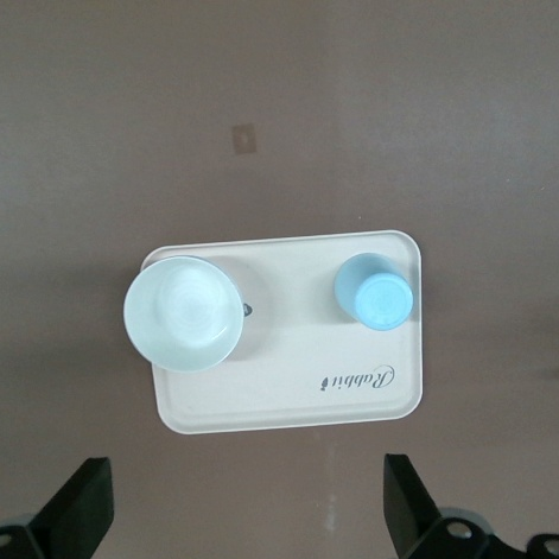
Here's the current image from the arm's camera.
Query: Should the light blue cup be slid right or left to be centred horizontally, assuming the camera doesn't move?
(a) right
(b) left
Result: (b) left
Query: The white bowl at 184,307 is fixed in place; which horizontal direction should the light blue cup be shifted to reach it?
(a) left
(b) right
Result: (a) left
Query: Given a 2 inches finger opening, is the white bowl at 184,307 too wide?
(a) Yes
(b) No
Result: (a) Yes
